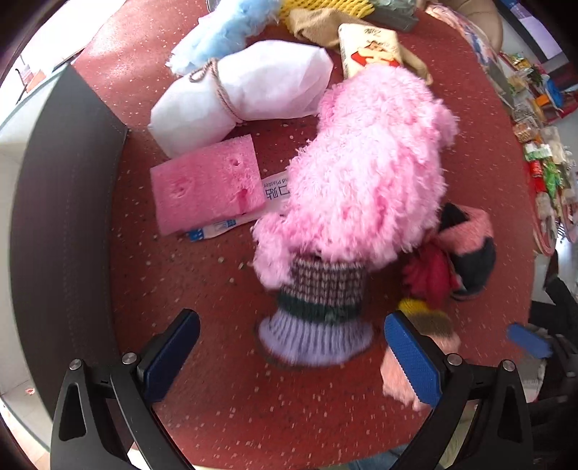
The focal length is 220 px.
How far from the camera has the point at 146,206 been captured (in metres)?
0.13

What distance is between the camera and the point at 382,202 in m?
0.09

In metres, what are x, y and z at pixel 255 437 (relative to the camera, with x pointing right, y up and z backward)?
(-0.031, -0.162, -0.137)

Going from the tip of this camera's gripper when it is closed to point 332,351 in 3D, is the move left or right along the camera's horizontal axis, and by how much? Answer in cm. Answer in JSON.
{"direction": "right", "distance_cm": 2.2}

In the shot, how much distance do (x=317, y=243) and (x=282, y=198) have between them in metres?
0.06

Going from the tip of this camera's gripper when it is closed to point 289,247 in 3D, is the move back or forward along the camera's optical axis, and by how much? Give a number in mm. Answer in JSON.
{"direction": "back", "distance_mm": 27}

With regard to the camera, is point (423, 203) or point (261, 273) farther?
point (261, 273)

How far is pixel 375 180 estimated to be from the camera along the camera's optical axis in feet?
0.28

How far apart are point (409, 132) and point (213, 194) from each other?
0.363ft

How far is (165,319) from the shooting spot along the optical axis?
0.438 ft

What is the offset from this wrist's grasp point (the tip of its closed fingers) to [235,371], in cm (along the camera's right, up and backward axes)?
(-4.0, -5.4, -0.8)

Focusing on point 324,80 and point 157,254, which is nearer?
point 324,80

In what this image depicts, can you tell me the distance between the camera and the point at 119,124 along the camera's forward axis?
117mm

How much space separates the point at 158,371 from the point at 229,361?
84mm

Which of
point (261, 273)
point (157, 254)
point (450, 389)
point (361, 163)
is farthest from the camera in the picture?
point (157, 254)

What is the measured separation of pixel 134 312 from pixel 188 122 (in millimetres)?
136

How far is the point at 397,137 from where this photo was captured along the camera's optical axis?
87mm

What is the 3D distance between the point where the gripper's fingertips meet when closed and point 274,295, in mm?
18

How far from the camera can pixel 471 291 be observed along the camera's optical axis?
0.12 meters

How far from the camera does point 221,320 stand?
0.455ft

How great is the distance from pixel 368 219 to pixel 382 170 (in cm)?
2.3

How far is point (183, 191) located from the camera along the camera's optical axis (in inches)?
4.62

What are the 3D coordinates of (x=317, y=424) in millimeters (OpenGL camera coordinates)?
(22, -150, -143)

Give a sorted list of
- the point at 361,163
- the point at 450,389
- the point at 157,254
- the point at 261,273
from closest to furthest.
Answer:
the point at 450,389 → the point at 361,163 → the point at 261,273 → the point at 157,254

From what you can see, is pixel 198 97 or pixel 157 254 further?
pixel 157 254

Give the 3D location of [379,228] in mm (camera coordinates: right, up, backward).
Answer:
(38, 8, -92)

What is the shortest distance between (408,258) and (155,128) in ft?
0.66
